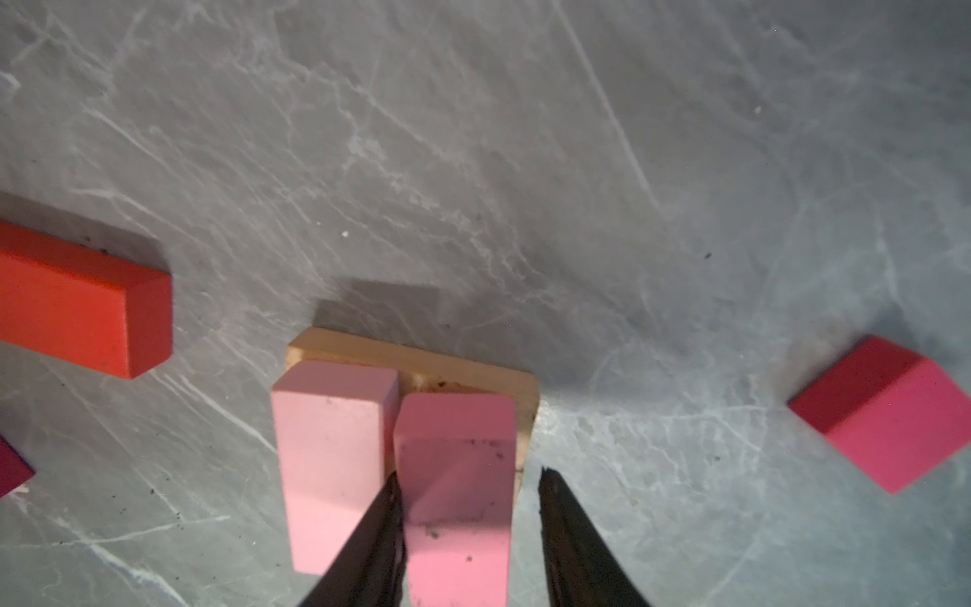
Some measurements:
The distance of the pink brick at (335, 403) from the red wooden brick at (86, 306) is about 8.1 cm.
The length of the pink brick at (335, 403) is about 6.3 cm.
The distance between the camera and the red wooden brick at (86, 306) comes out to 9.8 cm.
